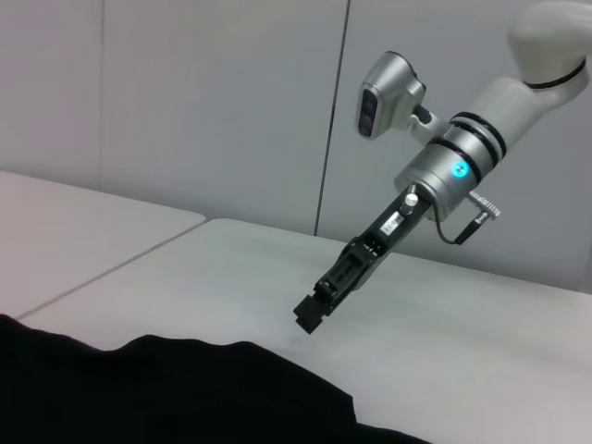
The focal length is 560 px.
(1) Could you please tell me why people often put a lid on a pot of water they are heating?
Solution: A lid keeps the heat in, so the water boils sooner.
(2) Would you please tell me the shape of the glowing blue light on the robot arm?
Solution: Round
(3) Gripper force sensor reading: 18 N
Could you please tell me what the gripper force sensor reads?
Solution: The gripper force sensor reads 18 N.
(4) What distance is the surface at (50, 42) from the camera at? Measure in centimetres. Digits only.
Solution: 91.2
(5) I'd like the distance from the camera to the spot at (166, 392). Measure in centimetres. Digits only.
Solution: 40.2
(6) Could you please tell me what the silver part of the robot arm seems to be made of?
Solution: Metal, it seems
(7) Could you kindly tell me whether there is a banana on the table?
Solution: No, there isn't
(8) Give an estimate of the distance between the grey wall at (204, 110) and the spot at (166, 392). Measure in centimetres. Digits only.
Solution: 56.7
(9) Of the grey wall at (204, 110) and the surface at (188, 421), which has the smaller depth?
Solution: surface at (188, 421)
